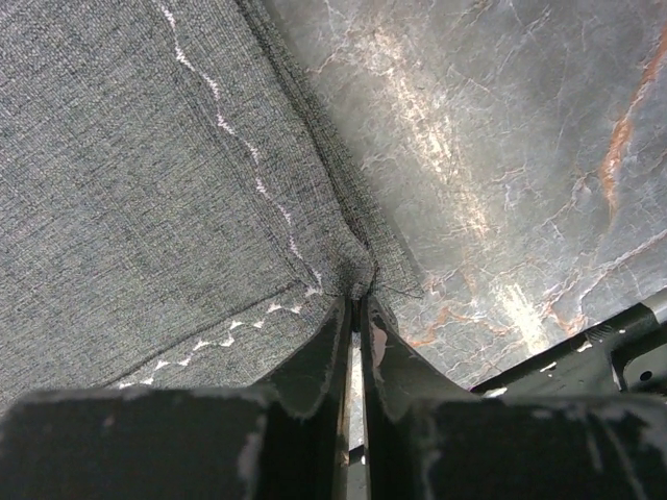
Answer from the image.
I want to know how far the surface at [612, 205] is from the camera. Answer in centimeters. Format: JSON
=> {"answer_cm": 17.8}
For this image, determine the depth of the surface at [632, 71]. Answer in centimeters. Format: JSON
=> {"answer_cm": 15.6}
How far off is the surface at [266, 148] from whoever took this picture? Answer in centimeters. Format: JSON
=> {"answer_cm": 15.8}
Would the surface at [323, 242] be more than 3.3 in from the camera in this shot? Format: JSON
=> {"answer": true}
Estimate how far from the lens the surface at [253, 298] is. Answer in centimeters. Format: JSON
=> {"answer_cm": 18.6}
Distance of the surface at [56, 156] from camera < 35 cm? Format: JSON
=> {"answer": true}
